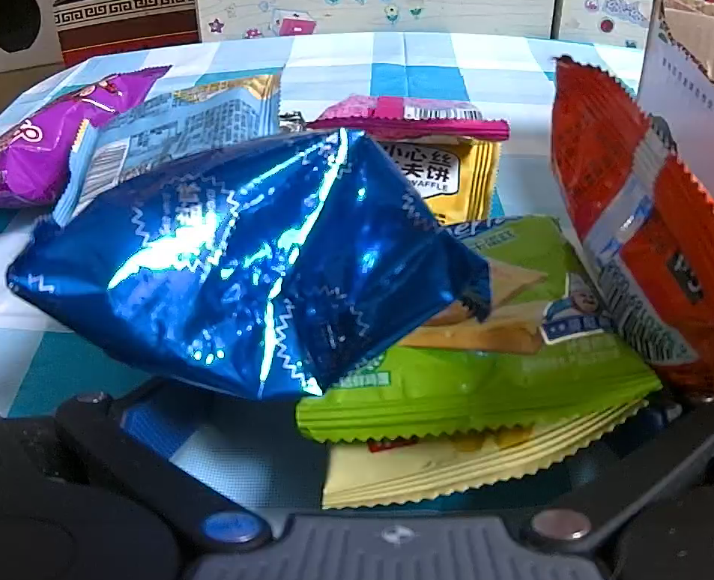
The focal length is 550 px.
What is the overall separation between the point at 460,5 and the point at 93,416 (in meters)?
0.367

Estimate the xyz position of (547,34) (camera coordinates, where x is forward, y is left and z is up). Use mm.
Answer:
(364, -140, 187)

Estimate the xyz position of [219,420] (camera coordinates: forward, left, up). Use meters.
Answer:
(0.146, 0.037, -0.036)

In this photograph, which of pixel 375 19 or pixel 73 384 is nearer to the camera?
pixel 73 384

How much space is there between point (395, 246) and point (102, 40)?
0.579 metres

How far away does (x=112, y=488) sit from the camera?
7.1 cm

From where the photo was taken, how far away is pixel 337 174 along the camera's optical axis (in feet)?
0.330

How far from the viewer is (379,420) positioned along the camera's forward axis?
0.097 meters

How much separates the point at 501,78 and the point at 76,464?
1.005 feet

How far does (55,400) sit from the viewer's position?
0.152m

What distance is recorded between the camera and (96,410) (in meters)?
0.085

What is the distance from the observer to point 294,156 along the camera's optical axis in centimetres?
9.9

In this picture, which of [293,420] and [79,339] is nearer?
[293,420]

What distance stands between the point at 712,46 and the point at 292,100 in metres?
0.216

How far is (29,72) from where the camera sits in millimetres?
841

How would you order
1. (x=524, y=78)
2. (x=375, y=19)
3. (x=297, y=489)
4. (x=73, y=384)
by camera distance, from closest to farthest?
(x=297, y=489) → (x=73, y=384) → (x=524, y=78) → (x=375, y=19)

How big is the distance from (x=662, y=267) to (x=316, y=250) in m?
0.060

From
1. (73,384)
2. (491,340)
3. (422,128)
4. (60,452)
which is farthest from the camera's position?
(422,128)

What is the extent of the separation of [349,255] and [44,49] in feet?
3.290

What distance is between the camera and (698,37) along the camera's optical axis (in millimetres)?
190

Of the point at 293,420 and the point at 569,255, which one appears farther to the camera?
the point at 293,420

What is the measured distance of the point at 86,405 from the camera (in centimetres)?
8.6

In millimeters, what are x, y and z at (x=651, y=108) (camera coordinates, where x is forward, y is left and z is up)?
(201, -123, 74)
